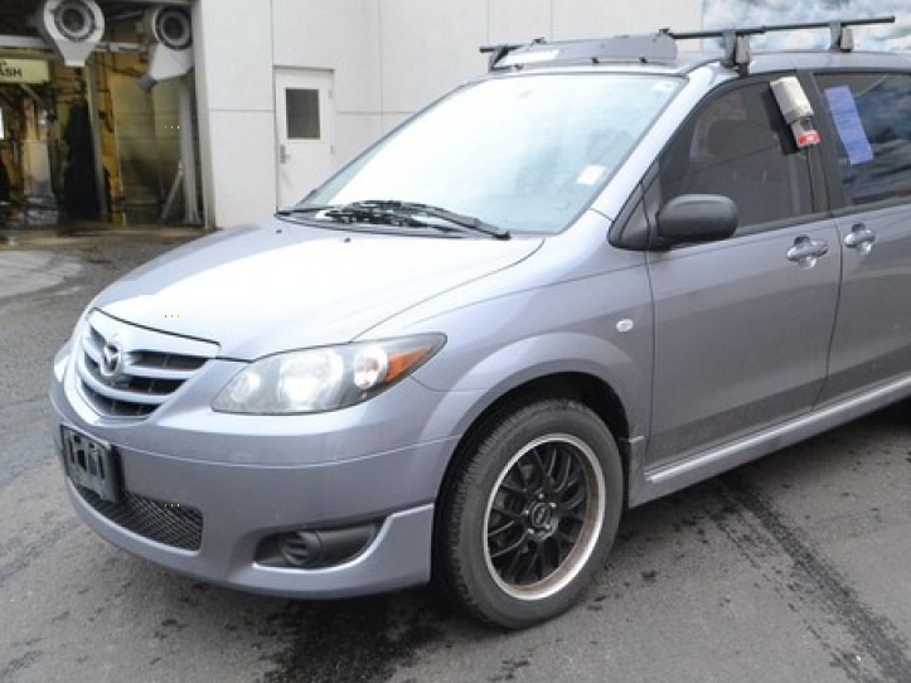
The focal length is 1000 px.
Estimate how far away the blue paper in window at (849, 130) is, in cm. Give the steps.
Edge pixels: (835, 86), (862, 163)
Actual size ≈ 36.4 cm
Apparent size = √((862 − 835)² + (163 − 86)²) = 82 px
Distance = focal length × actual size / apparent size = 1000 × 36.4 / 82 = 443.9 cm
